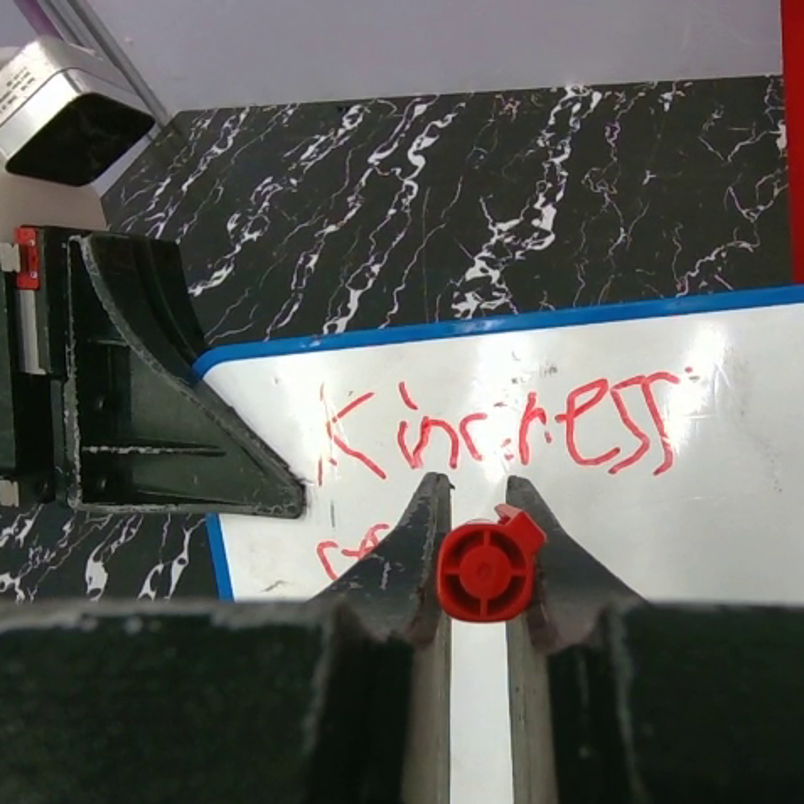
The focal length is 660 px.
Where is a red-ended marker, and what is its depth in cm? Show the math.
Location: (487, 557)
Opposite edges: (441, 553), (533, 574)
Apparent size = sqrt((533 - 441)^2 + (574 - 553)^2) = 94 px
Real size: about 1.3 cm
Depth = focal length * real size / apparent size = 660 * 1.3 / 94 = 9.1 cm
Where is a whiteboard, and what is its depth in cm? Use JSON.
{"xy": [798, 445], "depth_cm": 22.6}
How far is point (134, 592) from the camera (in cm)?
40.8
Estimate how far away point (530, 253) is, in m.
0.491
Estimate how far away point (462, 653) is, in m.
0.259
